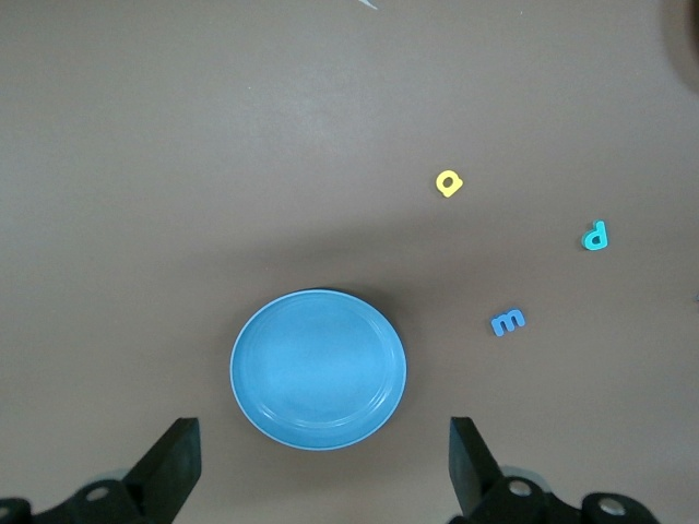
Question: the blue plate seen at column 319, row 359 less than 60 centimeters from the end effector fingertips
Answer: yes

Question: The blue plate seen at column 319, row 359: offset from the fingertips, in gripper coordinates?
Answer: 2.9 centimeters left; 7.5 centimeters down; 32.4 centimeters forward

